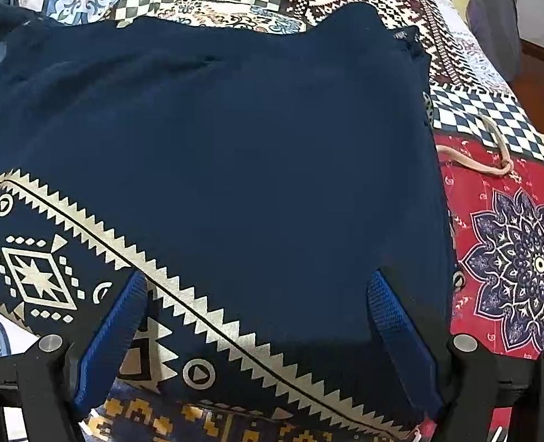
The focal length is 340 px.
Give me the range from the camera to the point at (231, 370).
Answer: 4.4 inches.
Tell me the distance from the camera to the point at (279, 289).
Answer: 4.9 inches.
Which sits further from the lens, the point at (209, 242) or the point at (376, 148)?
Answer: The point at (376, 148).
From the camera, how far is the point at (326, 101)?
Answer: 6.5 inches.
